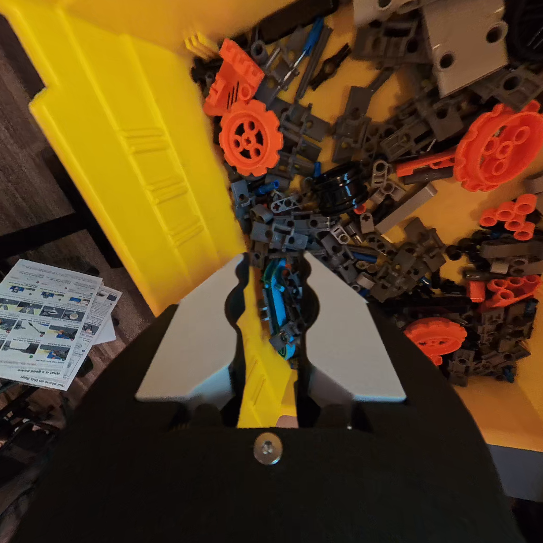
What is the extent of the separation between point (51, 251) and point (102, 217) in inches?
71.20

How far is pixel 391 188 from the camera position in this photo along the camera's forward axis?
0.485 ft

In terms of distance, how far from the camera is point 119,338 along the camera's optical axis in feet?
5.822

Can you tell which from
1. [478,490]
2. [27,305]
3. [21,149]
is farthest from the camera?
[21,149]

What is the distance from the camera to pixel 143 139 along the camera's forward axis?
120mm

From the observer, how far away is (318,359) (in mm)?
72

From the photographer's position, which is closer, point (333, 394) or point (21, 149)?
point (333, 394)

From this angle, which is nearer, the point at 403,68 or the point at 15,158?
the point at 403,68

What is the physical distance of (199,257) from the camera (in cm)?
14.8

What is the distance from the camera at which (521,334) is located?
0.158m

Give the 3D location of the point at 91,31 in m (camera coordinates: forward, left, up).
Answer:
(0.102, 0.071, 0.096)

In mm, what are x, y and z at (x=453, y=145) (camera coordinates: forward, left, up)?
(129, -96, 66)

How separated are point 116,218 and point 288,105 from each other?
0.113 metres

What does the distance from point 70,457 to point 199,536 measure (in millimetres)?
34

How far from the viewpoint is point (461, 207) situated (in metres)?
0.147

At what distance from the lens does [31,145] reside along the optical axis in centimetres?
113.9

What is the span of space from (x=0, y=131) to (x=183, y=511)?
177.5 cm

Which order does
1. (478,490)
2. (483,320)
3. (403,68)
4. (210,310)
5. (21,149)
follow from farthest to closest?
(21,149)
(483,320)
(403,68)
(210,310)
(478,490)

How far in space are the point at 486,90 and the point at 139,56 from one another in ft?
0.520

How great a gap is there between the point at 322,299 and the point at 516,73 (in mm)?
123

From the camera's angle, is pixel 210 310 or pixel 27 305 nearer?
pixel 210 310

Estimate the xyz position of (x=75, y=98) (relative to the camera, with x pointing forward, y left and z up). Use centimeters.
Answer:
(9.6, 7.4, 6.5)

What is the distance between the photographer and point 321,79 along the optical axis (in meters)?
0.134
